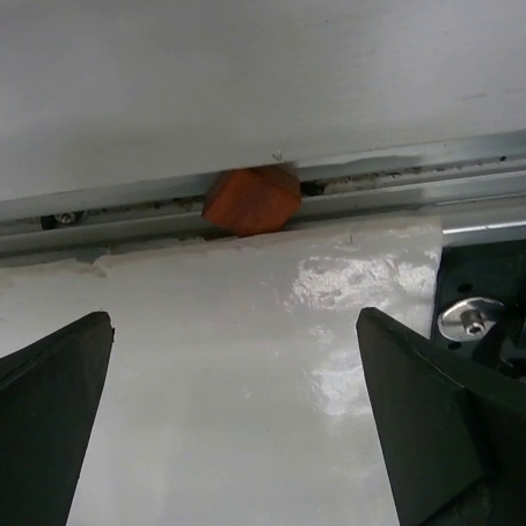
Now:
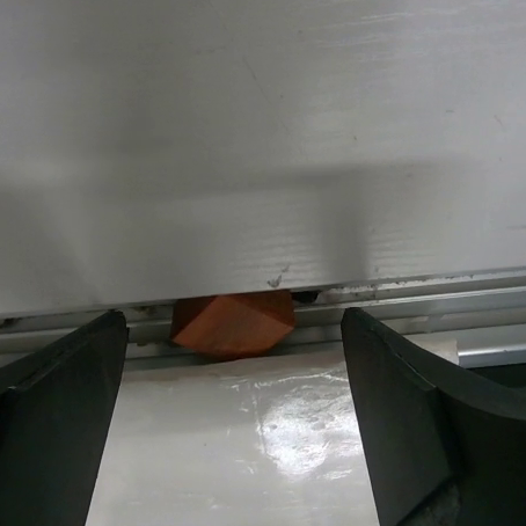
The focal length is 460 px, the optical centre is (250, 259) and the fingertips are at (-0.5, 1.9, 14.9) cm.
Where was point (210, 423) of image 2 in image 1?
[237, 296]
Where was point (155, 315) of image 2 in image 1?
[190, 207]
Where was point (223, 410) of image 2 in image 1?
[247, 284]
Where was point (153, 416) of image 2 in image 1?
[189, 290]
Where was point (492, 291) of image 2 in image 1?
[477, 178]
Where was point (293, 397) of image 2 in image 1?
[305, 270]
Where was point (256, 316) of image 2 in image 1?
[268, 192]
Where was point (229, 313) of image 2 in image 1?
[246, 190]
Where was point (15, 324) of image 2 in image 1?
[83, 218]
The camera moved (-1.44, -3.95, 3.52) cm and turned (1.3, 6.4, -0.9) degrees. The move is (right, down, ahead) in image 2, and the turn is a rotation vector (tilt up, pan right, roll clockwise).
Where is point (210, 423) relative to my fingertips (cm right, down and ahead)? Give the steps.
Match in image 1: (237, 296)
Lens distortion: small
Without the rotation = (237, 296) rotated by (-1.3, -6.4, 0.9) degrees = (184, 306)
Parallax in y = 306 - 423 = -117 px
Pixels from centre = 306 - 259 = 47 px
Depth = (focal length * move down - pixels from centre * move ahead) / parallax = (460 * (-3.95) - 47 * 3.52) / (-117) = (-1817 - 165.44) / (-117) = -1982.44 / (-117) = 16.9 cm
Right of the camera = (x - centre x) * depth / focal length = (210 - 250) * 16.9 / 460 = -1.5 cm
Down from the camera = (y - centre y) * depth / focal length = (423 - 259) * 16.9 / 460 = 6.0 cm
From the fingertips = (right, down, depth) - fingertips = (-1.5, 6.0, 16.9) - (-0.5, 1.9, 14.9) = (-1.0, 4.1, 2.0) cm
Would closing now pinch that exact spot? no
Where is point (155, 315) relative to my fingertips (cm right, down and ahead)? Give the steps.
Match in image 1: (190, 207)
Lens distortion: small
Without the rotation = (190, 207) rotated by (-1.3, -6.4, 0.9) degrees = (138, 215)
Parallax in y = 215 - 315 = -100 px
Pixels from centre = 215 - 259 = -44 px
Depth = (focal length * move down - pixels from centre * move ahead) / parallax = (460 * (-3.95) - (-44) * 3.52) / (-100) = (-1817 - (-154.88)) / (-100) = -1662.12 / (-100) = 16.6 cm
Right of the camera = (x - centre x) * depth / focal length = (155 - 250) * 16.6 / 460 = -3.4 cm
Down from the camera = (y - centre y) * depth / focal length = (315 - 259) * 16.6 / 460 = 2.0 cm
From the fingertips = (right, down, depth) - fingertips = (-3.4, 2.0, 16.6) - (-0.5, 1.9, 14.9) = (-2.9, 0.1, 1.7) cm
Would closing now pinch that exact spot? maybe
